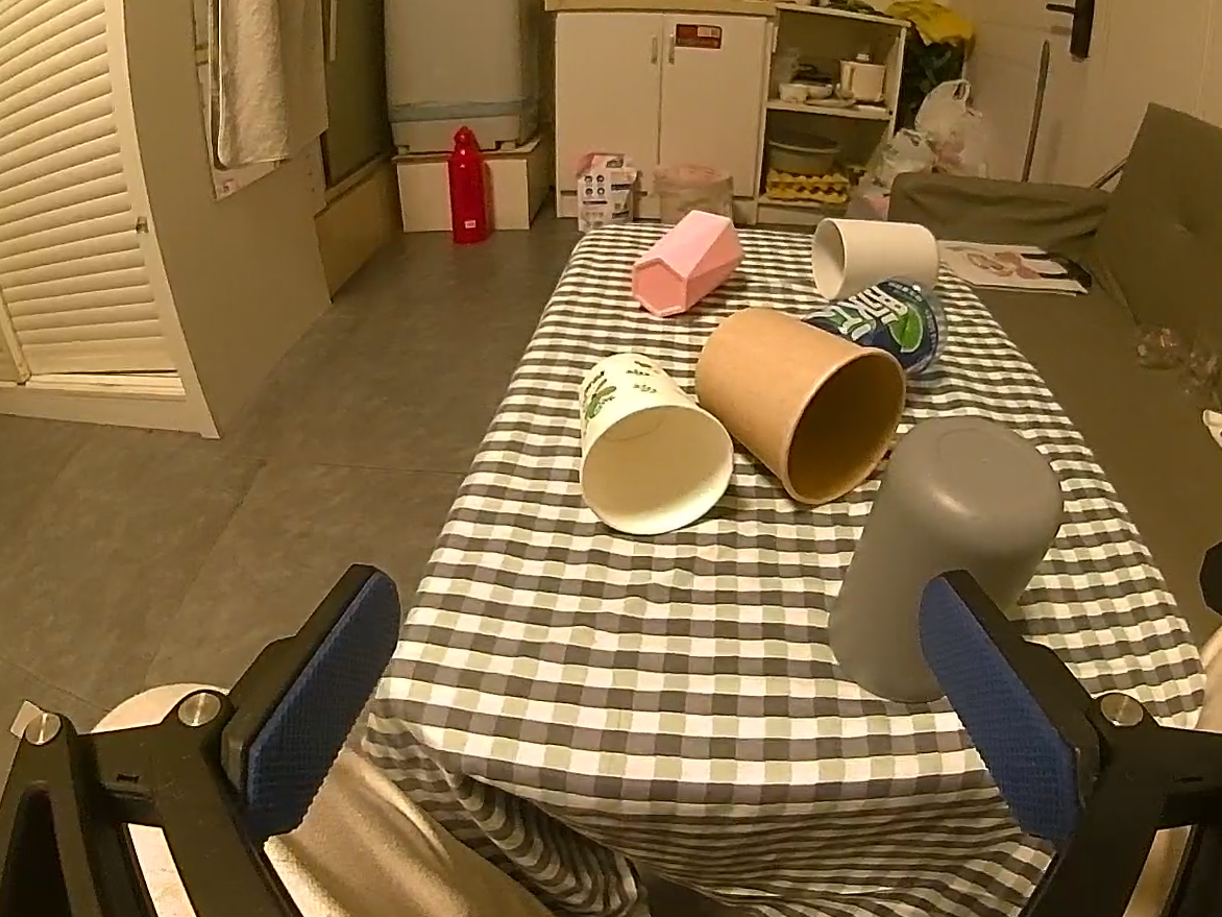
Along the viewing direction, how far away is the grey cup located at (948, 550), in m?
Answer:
It's 0.182 m away.
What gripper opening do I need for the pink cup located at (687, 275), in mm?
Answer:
I'd estimate 58 mm.
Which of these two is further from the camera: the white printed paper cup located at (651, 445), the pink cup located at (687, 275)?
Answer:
It's the pink cup.
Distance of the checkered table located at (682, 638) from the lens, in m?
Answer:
It's about 0.249 m away.
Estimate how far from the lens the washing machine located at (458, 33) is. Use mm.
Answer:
That's 1707 mm.
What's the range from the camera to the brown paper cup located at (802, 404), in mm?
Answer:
Looks like 284 mm.
